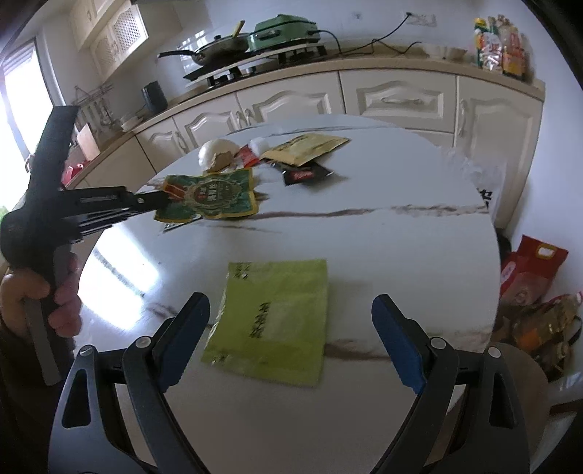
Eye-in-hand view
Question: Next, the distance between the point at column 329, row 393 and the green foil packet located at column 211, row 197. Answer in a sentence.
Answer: The point at column 329, row 393 and the green foil packet located at column 211, row 197 sit about 20.7 cm from each other.

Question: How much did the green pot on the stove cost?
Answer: Can't tell from the photo.

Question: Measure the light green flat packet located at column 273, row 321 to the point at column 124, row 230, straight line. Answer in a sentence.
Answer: The point at column 124, row 230 lies at a distance from the light green flat packet located at column 273, row 321 of about 29.6 cm.

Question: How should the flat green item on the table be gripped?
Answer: Gently, by its opposite edges.

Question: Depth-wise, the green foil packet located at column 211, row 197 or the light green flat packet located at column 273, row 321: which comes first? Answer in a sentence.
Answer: Looking at the green foil packet located at column 211, row 197 and the light green flat packet located at column 273, row 321, what sits nearer the lens is the light green flat packet.

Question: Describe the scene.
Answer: A white table stands in a kitchen with pale cabinets and a stove behind it. A flat green packet lies near the front of the table, with more packets and small items further back. A hand holds a black device on the left, and two dark gripper fingers reach in from the bottom.

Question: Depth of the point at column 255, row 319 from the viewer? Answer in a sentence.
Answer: The depth of the point at column 255, row 319 is 13.6 cm.

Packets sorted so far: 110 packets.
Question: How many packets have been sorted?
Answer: 110 packets.

